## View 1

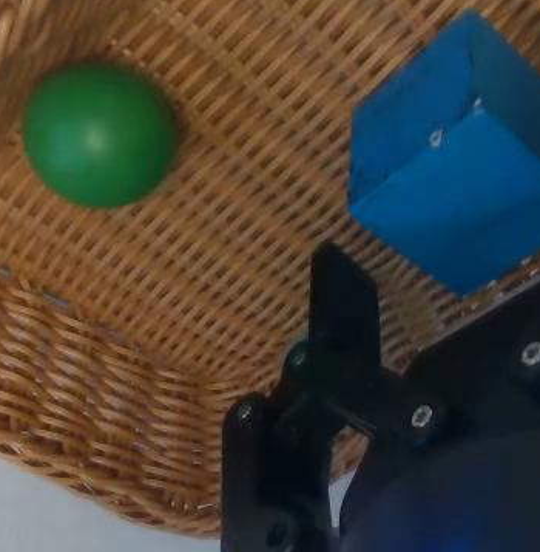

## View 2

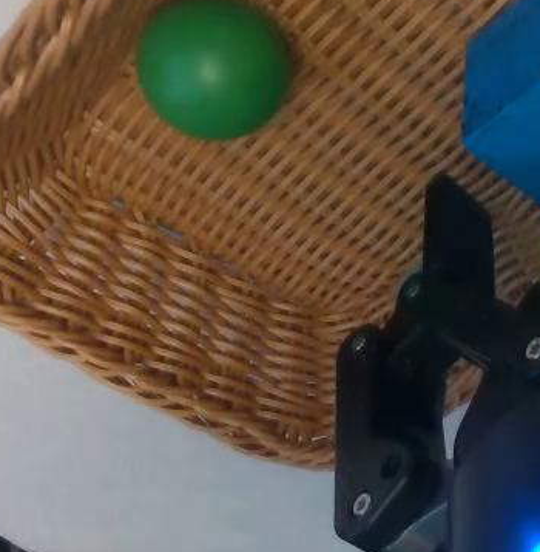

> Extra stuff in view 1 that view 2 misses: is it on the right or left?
Right
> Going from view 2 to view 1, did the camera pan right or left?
Right
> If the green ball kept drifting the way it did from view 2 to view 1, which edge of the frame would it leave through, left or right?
Left
